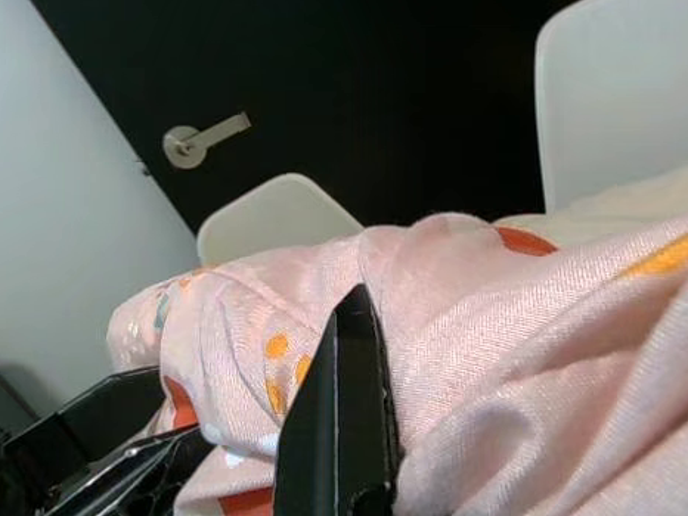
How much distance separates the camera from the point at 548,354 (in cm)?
6.6

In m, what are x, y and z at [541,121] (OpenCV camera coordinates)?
(0.309, -0.216, 0.935)

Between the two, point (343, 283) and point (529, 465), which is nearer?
point (529, 465)

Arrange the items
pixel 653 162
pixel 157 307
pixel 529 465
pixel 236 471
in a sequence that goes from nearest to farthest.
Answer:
pixel 529 465
pixel 236 471
pixel 157 307
pixel 653 162

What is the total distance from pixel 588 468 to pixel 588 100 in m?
0.940

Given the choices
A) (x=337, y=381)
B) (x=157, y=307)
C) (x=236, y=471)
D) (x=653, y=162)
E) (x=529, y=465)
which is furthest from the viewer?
(x=653, y=162)

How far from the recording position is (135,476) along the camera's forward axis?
14.4 centimetres

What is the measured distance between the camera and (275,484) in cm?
7.3

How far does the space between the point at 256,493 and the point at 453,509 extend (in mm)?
67

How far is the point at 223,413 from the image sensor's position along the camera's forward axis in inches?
4.92

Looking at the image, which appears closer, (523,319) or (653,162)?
(523,319)

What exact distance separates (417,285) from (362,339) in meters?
0.017

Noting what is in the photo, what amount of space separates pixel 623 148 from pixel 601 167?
40 millimetres

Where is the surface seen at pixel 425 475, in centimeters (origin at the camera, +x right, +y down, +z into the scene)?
(0.9, 2.4, 6.8)

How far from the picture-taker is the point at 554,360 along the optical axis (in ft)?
0.215

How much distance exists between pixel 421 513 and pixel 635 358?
0.029 metres

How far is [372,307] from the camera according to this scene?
0.104 meters

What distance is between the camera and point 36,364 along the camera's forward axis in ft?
3.425

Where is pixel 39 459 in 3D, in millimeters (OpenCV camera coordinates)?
(-102, 67, 203)

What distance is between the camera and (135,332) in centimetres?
17.2

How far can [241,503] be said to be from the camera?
4.94 inches

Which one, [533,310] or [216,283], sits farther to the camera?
[216,283]

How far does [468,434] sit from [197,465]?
9.9cm
